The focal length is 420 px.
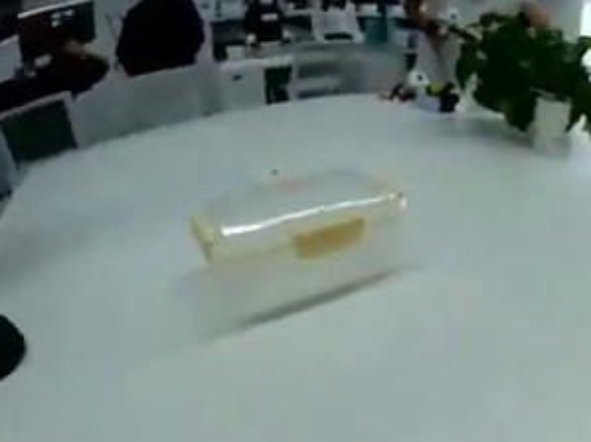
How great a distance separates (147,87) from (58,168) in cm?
32.6

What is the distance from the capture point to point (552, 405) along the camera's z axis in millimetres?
231

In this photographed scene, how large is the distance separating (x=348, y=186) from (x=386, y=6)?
13.704 ft

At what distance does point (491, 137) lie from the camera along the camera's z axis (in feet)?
2.788

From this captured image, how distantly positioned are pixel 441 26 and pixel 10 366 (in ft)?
5.365

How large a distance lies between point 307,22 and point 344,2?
434 mm

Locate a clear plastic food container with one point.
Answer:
(295, 218)

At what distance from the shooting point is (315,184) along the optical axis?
39.6 centimetres

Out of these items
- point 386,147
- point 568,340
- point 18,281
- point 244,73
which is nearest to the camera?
point 568,340

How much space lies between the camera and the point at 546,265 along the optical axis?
38.7cm

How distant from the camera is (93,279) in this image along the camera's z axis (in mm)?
442

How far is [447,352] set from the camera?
292 mm

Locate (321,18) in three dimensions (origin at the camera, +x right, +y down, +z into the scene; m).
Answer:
(0.176, -2.085, 3.930)

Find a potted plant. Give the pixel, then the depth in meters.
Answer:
(538, 70), 0.711 meters

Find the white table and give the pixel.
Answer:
(317,431)

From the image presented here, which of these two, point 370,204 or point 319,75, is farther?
point 319,75

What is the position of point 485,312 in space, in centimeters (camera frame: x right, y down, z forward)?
(16.4, 7.6, 33.0)

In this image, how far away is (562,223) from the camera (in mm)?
470

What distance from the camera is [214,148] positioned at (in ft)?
2.793
